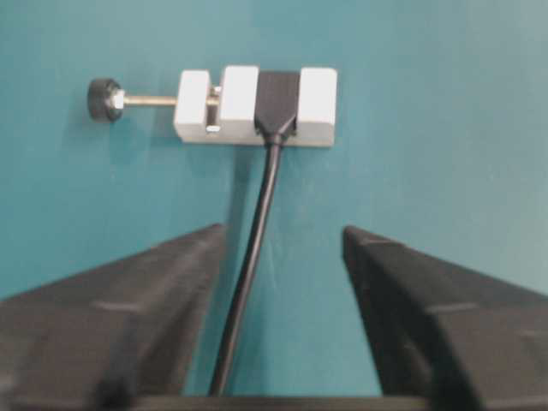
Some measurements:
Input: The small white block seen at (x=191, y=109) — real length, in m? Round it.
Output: 0.03m
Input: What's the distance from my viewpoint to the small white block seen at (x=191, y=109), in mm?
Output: 222mm
